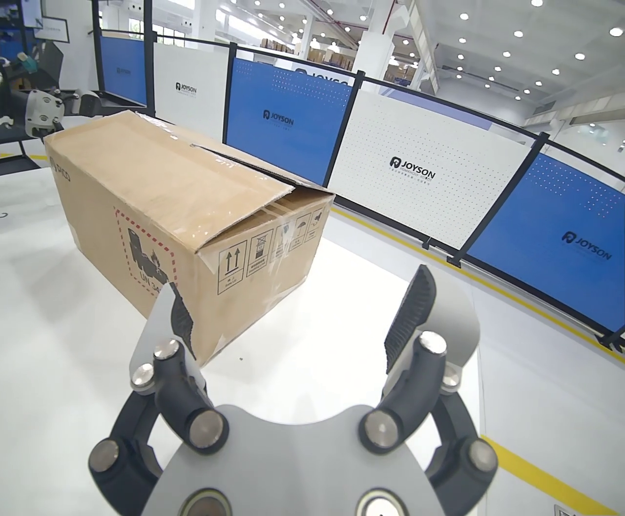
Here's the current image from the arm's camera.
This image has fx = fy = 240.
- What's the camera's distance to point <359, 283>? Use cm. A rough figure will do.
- The estimated depth of point <359, 283> from the camera is 47 centimeters.
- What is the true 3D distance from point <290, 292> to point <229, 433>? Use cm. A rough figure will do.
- A string stretched from point <290, 292> to point <229, 433> would measure 34 centimeters.
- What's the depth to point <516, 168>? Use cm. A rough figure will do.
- From the viewpoint of this photo, point <516, 168> is 176 centimeters away.
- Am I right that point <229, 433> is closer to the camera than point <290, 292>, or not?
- Yep.
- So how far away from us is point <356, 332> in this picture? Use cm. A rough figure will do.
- The distance between the camera and point <356, 332> comes out to 37 centimeters.
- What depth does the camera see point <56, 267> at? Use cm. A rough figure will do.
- In this image, the depth of point <56, 267> is roughly 32 centimeters.
